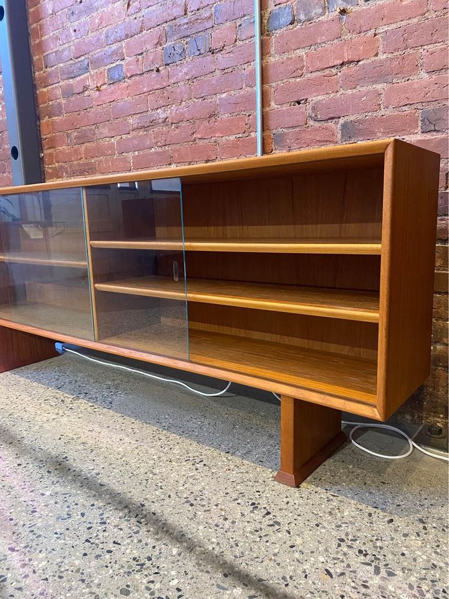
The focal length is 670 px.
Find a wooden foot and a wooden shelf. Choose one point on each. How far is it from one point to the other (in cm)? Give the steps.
Wooden foot: at (306, 438), depth ≈ 163.1 cm
Wooden shelf: at (252, 244), depth ≈ 164.2 cm
Gap across the image ≈ 49.1 cm
Depth gap = 164.2 - 163.1 = 1.1 cm
Total distance = √(gap across the image² + depth gap²) = √(49.1² + 1.1²) = 49.1 cm
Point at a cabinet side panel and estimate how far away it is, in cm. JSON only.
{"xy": [406, 272], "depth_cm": 146.4}
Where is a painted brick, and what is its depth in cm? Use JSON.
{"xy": [380, 70], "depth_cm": 168.3}
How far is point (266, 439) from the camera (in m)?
1.810
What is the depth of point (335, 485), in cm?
159.3
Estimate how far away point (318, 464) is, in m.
1.675
